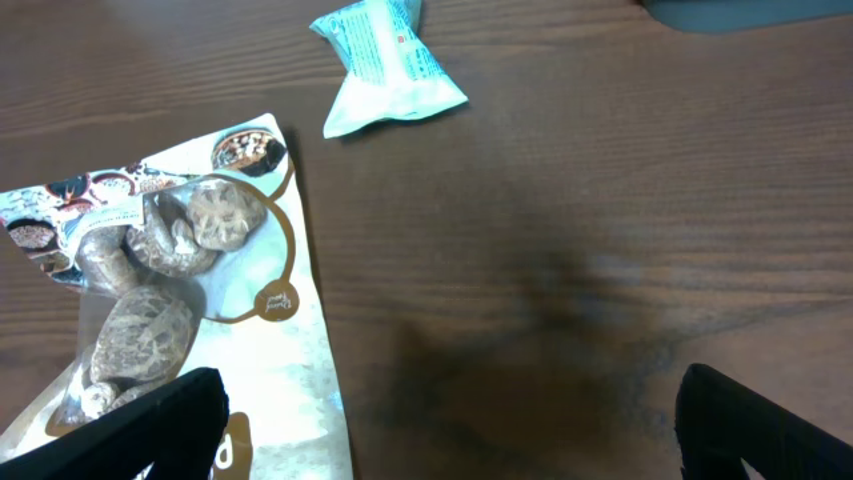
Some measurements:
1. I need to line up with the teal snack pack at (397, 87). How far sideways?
1.9 centimetres left.
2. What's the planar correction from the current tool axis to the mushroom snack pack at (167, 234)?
13.7 centimetres left, 2.4 centimetres down.
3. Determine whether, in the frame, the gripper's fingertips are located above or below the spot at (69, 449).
Above.
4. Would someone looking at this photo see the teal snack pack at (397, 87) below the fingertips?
No.
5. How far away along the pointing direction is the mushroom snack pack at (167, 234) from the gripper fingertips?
13.3 centimetres.
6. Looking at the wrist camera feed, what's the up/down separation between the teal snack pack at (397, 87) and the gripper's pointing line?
4.1 centimetres up.
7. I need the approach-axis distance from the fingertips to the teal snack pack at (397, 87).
19.9 centimetres.
